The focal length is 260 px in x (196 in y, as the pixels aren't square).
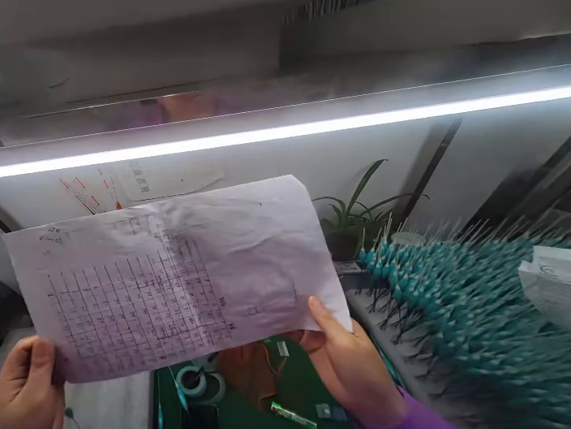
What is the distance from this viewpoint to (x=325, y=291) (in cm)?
30.3

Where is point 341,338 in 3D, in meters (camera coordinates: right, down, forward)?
(0.044, 0.146, 0.272)

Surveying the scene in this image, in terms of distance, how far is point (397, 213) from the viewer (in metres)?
1.030

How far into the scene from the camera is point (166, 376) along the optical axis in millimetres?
546

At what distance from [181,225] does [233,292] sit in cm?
10.5

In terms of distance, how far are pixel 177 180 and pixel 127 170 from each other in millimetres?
148

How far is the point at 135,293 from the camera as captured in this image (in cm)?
21.7

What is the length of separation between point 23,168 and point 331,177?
2.516 ft

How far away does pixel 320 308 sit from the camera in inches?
11.65

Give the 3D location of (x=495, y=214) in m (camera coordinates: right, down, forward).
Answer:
(0.456, -0.004, 0.847)

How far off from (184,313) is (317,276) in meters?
0.144

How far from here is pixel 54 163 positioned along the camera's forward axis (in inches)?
6.79

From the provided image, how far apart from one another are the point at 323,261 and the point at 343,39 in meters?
0.299

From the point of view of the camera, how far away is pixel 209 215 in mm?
242

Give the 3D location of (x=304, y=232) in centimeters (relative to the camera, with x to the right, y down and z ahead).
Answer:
(1.6, 2.3, 28.6)

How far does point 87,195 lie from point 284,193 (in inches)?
23.85

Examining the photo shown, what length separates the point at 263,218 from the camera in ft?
0.877

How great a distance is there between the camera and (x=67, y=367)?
19.7 centimetres
